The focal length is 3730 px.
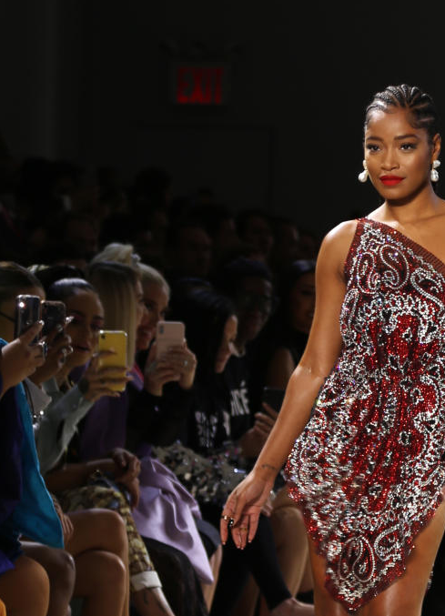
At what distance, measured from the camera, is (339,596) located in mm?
6250

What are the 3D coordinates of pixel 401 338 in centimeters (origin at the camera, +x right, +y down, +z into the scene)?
(30, 5, 627)

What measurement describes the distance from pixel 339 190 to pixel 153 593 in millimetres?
15815

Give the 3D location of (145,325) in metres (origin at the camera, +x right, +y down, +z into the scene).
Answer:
(-0.20, 0.04, 9.44)

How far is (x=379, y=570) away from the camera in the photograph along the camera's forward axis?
20.4ft

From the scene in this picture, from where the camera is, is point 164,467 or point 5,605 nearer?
point 5,605

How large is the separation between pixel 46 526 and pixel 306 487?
1.01m

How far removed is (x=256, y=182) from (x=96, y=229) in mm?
11682

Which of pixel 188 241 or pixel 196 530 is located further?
pixel 188 241

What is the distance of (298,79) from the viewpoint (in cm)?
2412

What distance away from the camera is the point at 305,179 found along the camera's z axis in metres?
24.1

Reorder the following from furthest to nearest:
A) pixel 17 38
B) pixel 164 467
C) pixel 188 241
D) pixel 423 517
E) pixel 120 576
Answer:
pixel 17 38 > pixel 188 241 > pixel 164 467 > pixel 120 576 > pixel 423 517

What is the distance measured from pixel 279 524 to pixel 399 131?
12.0 feet

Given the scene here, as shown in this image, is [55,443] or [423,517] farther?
[55,443]

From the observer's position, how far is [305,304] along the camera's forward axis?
1140 centimetres

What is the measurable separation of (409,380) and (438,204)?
13.1 inches

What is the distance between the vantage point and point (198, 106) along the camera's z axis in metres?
24.3

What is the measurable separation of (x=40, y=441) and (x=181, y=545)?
0.88m

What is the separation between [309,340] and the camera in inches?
251

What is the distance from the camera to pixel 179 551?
8723 mm

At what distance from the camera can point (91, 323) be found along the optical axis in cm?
838

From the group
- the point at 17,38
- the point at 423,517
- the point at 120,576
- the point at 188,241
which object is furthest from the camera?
the point at 17,38

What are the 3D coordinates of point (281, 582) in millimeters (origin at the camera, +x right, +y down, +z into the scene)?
(150, 696, 9425)
